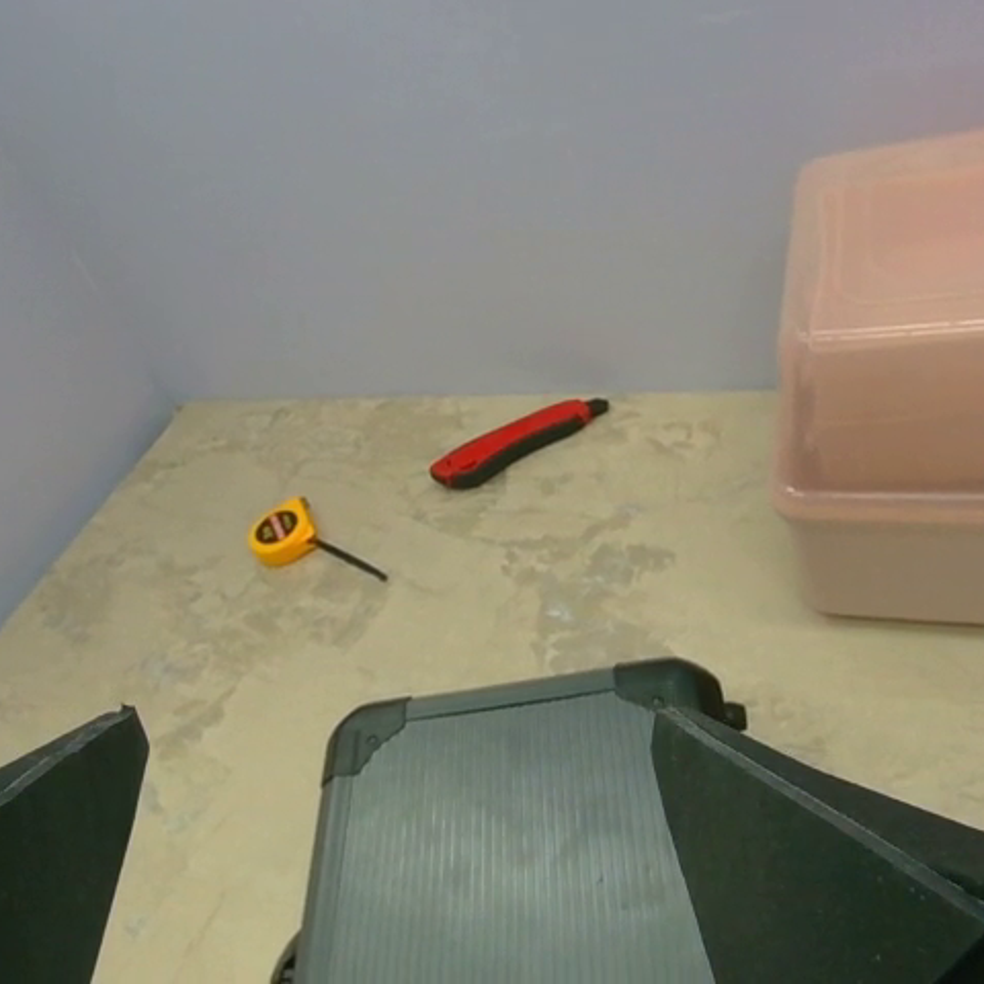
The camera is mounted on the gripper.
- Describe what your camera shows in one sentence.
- Between and beyond two dark gripper fingers, a mottled beige surface with plain bluish-grey walls behind it holds a grey ridged case, a yellow tape measure, a red and black utility knife and a translucent pink plastic box.
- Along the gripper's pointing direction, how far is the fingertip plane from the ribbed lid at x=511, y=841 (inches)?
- about 4.4 inches
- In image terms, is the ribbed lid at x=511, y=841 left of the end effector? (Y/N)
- N
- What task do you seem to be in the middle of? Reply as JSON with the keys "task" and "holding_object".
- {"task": "unclear; possibly handling the grey case or tidying the tools on the table", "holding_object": "unclear"}
